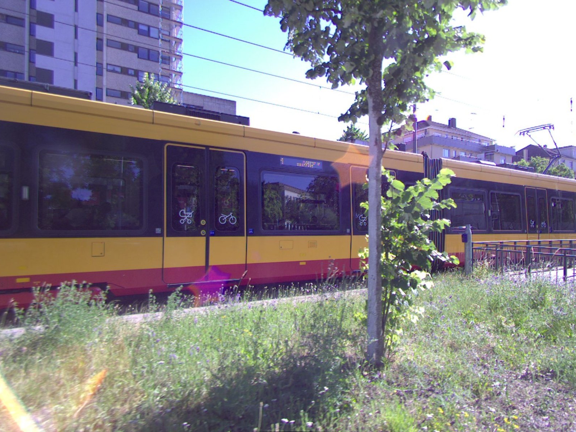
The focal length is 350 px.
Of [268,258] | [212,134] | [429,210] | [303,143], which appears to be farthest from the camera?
[303,143]

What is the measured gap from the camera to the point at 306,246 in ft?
24.8

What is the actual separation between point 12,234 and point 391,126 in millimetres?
5262

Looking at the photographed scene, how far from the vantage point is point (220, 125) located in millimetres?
6754

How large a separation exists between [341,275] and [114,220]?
5.84 m

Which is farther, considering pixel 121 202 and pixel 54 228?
pixel 121 202

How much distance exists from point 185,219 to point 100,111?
237cm

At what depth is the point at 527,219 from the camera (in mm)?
12434

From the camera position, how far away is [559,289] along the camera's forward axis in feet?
18.2

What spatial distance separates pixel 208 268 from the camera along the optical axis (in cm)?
651

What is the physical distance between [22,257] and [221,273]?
2991 mm

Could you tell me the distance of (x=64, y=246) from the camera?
17.7ft

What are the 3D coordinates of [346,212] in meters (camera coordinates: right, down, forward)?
(1.35, -0.06, 8.08)

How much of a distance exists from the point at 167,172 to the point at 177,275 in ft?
8.37

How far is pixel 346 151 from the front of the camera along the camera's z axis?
8.23 m

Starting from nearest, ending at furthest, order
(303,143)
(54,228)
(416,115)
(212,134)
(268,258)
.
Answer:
1. (416,115)
2. (54,228)
3. (212,134)
4. (268,258)
5. (303,143)

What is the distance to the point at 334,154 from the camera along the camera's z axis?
8.01 meters

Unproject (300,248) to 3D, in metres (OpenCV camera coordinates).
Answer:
(0.26, 0.65, 7.44)

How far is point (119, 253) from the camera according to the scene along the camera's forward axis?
576cm

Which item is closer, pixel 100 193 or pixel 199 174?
pixel 100 193

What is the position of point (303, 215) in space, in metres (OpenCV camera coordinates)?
(0.33, -0.01, 7.51)

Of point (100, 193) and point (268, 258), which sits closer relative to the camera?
point (100, 193)

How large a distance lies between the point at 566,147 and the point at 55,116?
99419 mm
